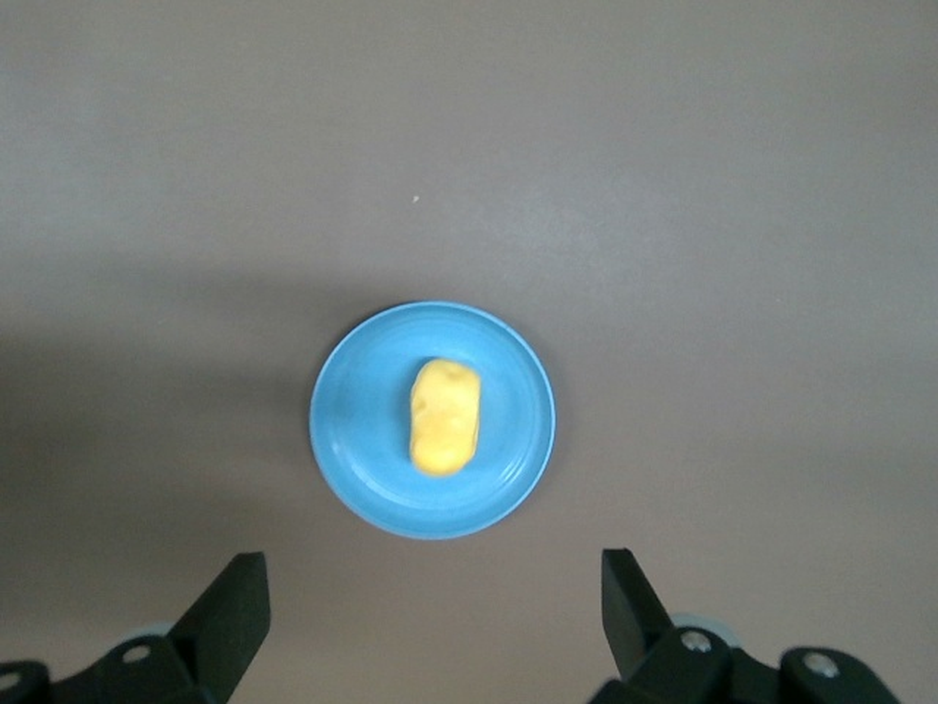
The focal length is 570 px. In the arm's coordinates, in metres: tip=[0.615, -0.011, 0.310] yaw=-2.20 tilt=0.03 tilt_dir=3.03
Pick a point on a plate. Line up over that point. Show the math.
Plate: pixel (359, 411)
Going straight down, the gripper lands at: (449, 380)
Gap right in the picture ≈ -0.073 m
Gap up in the picture ≈ -0.030 m
Picture right, in the arm's axes = (cos(yaw), sin(yaw)) = (cos(-2.20), sin(-2.20)) = (-0.589, -0.808)
Picture up, in the arm's axes = (-sin(yaw), cos(yaw)) = (0.808, -0.589)
Move = gap right × picture right + gap up × picture up = -0.073 × (-0.589, -0.808) + (-0.030) × (0.808, -0.589) = (0.019, 0.077) m
New position = tip + move = (0.615, -0.011) + (0.019, 0.077) = (0.634, 0.066) m
Distance to move = √(0.019² + 0.077²) = 0.079 m
Lined up to begin with (within 0.02 m)? 0.079 ≥ 0.02, so no
